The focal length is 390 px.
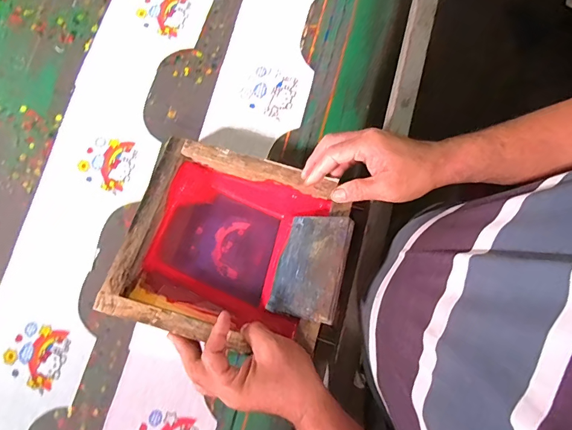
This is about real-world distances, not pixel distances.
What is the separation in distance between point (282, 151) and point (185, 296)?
243 mm

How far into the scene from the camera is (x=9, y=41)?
59.1 centimetres

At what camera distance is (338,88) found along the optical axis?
1.888 ft

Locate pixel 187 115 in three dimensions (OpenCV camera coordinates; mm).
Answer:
(-146, -147, 574)

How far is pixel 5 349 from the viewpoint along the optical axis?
1.664 ft

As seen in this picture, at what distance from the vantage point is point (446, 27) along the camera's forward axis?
179.1 centimetres

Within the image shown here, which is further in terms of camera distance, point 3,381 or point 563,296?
point 3,381

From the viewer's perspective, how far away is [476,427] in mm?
266

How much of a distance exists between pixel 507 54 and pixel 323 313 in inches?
72.36

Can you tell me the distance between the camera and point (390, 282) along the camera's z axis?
0.417 metres

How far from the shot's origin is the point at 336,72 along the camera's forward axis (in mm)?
579

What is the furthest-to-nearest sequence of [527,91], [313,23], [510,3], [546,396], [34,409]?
[527,91] → [510,3] → [313,23] → [34,409] → [546,396]

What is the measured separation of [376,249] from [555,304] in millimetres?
287

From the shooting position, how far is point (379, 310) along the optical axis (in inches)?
16.29

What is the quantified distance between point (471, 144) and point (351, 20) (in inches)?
11.94

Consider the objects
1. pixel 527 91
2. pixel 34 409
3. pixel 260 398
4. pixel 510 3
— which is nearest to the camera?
pixel 260 398

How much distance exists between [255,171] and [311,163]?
0.077 meters

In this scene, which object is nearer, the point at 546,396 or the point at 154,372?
the point at 546,396

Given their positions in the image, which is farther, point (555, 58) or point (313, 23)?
point (555, 58)

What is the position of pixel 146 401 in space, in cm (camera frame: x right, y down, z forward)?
(-17.8, 23.8, 49.3)

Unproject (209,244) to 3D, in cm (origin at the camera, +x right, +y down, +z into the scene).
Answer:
(-10.3, 3.9, 51.8)

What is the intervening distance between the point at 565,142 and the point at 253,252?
14.54 inches

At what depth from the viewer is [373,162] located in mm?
422
